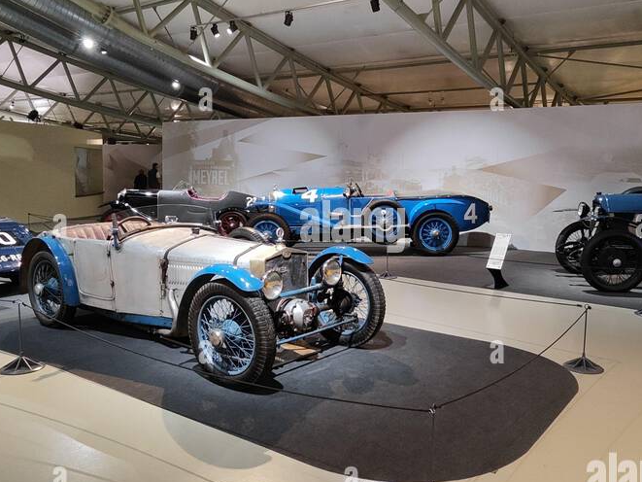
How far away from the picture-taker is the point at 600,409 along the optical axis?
3525mm

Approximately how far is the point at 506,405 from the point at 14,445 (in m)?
3.14

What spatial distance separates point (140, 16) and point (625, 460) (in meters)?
9.99

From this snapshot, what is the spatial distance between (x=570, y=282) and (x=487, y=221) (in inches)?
125

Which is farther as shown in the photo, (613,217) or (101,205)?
(101,205)

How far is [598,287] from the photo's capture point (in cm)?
723

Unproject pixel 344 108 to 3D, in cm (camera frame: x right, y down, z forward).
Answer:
(78, -409, 1674)

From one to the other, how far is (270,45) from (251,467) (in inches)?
454

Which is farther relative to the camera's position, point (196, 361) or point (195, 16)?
point (195, 16)

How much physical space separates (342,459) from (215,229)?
3.19 meters

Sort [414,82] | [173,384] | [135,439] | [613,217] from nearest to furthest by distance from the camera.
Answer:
1. [135,439]
2. [173,384]
3. [613,217]
4. [414,82]

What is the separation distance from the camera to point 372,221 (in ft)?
35.2

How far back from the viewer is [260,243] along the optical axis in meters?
5.00

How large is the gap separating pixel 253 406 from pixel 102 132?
25.5 metres

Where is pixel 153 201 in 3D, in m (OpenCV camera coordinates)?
(-4.43, -1.01, 14.53)

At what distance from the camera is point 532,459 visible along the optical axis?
2880mm

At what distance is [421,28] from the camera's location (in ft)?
28.4

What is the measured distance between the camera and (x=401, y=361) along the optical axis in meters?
4.49

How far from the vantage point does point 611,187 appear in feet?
34.5

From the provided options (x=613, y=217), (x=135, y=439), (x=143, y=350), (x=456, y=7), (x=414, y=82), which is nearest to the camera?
(x=135, y=439)

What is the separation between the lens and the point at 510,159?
37.9 ft

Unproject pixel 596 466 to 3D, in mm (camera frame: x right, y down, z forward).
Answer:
(1550, 1269, 2792)
